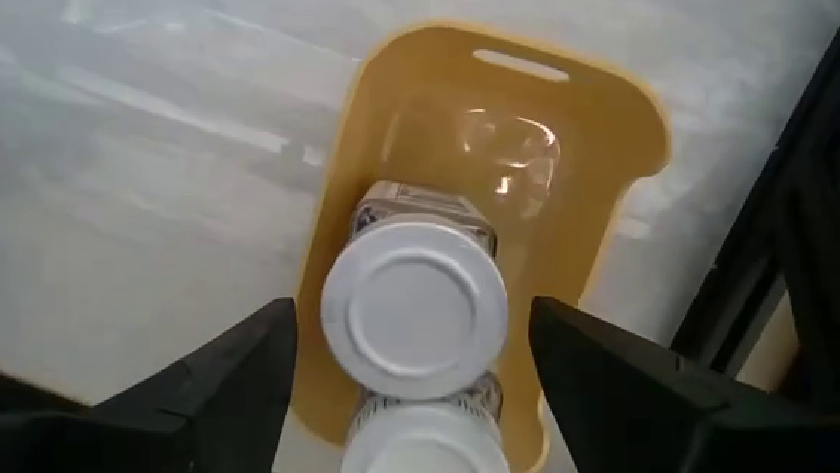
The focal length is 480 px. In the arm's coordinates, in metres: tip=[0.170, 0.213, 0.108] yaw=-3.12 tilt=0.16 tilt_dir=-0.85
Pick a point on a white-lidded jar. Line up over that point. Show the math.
White-lidded jar: pixel (412, 311)
Where the gripper would land: (421, 301)
Gap right in the image ≈ -0.002 m
Gap up in the image ≈ -0.003 m
Image right, in the arm's axes = (cos(yaw), sin(yaw)) = (cos(-3.12), sin(-3.12)) = (-1.000, -0.022)
Image up, in the arm's axes = (-sin(yaw), cos(yaw)) = (0.022, -1.000)
Move = gap right × image right + gap up × image up = -0.002 × (-1.000, -0.022) + (-0.003) × (0.022, -1.000) = (0.002, 0.003) m
New position = tip + move = (0.170, 0.213) + (0.002, 0.003) = (0.172, 0.216) m
Distance to move = √(0.002² + 0.003²) = 0.004 m
Lined up before the move (within 0.02 m)? 0.004 < 0.02, so yes
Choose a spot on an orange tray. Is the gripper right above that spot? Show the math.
Orange tray: pixel (632, 100)
Where the gripper would land: (421, 301)
Gap right in the image ≈ 0.064 m
Gap up in the image ≈ 0.049 m
Image right, in the arm's axes = (cos(yaw), sin(yaw)) = (cos(-3.12), sin(-3.12)) = (-1.000, -0.022)
Image up, in the arm's axes = (-sin(yaw), cos(yaw)) = (0.022, -1.000)
Move = gap right × image right + gap up × image up = 0.064 × (-1.000, -0.022) + 0.049 × (0.022, -1.000) = (-0.063, -0.050) m
New position = tip + move = (0.170, 0.213) + (-0.063, -0.050) = (0.107, 0.163) m
Distance to move = √((-0.063)² + (-0.050)²) = 0.080 m
Lined up (within 0.02 m)? 0.080 ≥ 0.02, so no
